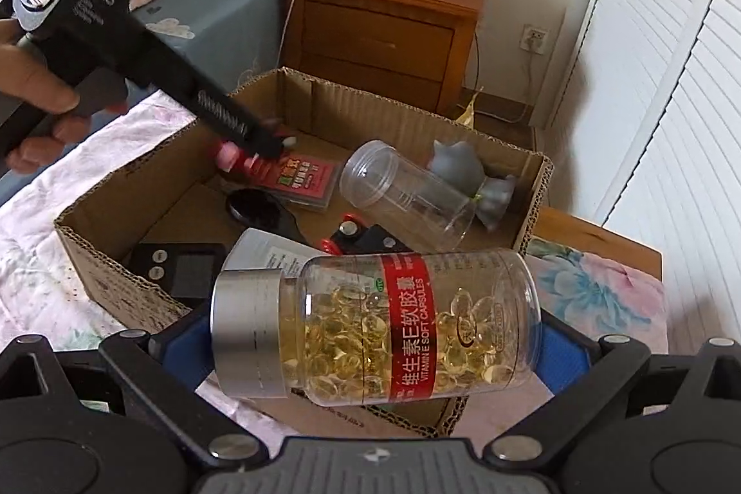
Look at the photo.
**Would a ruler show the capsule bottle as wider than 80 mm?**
No

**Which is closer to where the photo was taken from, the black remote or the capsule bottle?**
The capsule bottle

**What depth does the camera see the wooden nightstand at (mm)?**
Approximately 1096 mm

